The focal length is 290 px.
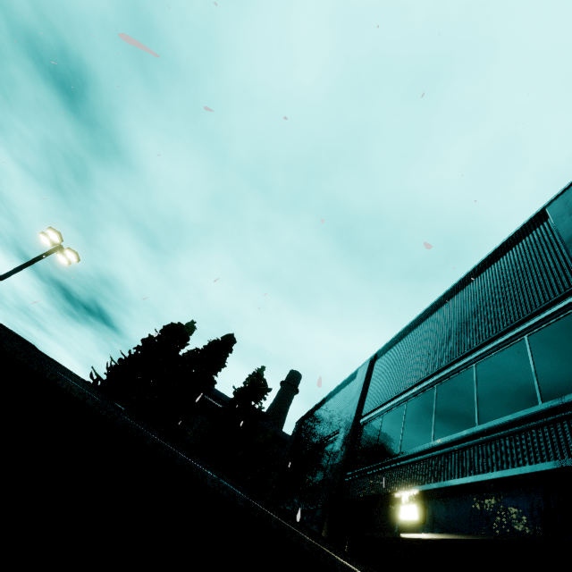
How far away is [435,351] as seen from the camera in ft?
23.8

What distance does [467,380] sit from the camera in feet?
18.9

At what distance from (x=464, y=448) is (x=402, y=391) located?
9.85ft

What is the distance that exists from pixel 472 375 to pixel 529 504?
2.59 meters

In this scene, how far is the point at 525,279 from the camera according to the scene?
219 inches

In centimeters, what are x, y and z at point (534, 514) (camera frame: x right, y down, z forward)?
(286, 262, 328)

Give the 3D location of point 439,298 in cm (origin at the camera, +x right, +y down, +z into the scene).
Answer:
(435, 37, 812)

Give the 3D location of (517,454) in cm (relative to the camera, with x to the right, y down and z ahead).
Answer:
(312, 227, 386)

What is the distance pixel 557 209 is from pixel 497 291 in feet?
6.08

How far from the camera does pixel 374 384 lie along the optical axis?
9.77 metres

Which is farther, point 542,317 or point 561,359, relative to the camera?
point 542,317

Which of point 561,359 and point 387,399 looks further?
point 387,399

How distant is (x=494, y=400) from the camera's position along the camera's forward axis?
4.86 m

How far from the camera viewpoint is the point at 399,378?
27.2ft

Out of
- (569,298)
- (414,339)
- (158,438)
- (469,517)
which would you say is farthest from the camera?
(414,339)

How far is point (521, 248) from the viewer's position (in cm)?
623

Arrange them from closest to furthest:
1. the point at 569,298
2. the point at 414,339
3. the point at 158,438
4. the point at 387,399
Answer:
the point at 158,438 → the point at 569,298 → the point at 387,399 → the point at 414,339

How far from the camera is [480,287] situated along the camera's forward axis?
6.93 m

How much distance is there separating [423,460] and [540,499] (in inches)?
93.6

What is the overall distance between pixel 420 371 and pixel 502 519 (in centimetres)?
398

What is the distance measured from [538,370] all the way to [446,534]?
9.14ft

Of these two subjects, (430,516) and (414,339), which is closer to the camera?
(430,516)

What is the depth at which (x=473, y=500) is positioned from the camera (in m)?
4.09
